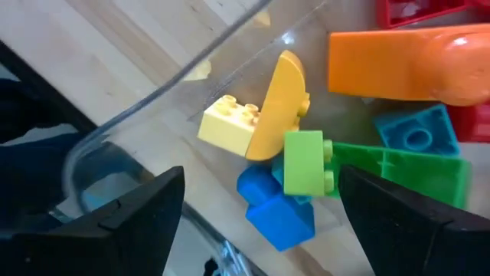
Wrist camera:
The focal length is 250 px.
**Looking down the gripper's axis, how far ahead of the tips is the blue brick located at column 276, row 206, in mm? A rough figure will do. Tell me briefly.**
That'd be 42 mm.

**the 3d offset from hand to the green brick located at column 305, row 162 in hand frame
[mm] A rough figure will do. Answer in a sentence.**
The move is 19 mm right, 1 mm up and 15 mm forward.

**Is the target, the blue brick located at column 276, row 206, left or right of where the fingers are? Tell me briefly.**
right

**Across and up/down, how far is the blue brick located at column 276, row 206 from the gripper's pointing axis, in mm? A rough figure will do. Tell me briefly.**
Move 11 mm right and 45 mm down.

